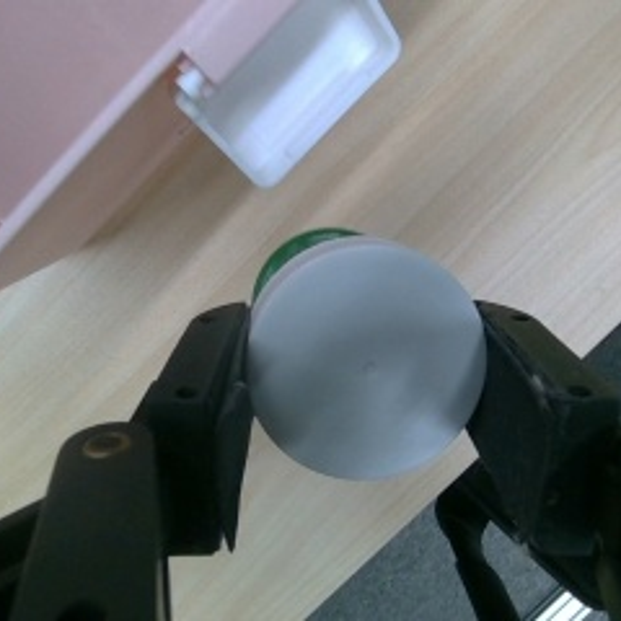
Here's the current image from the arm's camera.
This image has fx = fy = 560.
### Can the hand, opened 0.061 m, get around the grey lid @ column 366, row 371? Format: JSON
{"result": true}

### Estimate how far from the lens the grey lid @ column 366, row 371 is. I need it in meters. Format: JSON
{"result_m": 0.083}

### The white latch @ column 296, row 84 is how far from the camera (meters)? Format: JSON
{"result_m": 0.125}

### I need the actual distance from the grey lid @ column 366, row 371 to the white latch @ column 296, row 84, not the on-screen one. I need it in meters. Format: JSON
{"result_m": 0.074}

